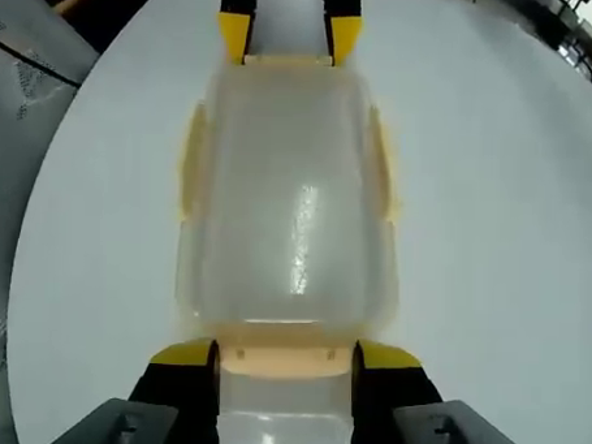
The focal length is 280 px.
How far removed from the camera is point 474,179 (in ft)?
0.56

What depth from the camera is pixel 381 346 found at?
98 mm

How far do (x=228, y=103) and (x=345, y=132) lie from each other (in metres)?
0.07

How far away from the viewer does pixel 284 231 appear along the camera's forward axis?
135mm

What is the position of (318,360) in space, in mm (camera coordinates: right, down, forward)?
(10, 59, 108)

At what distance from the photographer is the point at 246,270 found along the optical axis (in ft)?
0.42

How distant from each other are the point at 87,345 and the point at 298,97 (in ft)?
0.67

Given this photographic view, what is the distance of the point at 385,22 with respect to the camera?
0.23 metres

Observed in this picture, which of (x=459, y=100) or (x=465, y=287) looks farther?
(x=459, y=100)

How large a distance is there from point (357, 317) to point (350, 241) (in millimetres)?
38

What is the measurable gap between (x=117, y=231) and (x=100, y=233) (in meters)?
0.01

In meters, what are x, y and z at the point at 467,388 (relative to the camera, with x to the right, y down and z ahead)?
(0.110, 0.104, 0.125)

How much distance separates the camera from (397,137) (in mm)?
178

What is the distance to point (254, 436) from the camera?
0.11 metres

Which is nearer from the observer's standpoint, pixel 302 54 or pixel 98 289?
pixel 98 289

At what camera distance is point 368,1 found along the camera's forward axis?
0.25m

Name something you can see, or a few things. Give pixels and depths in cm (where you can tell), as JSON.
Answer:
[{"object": "clear plastic food container", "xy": [290, 211]}, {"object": "end latch", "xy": [285, 361], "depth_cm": 10.6}]

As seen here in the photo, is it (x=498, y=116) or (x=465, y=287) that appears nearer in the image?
(x=465, y=287)
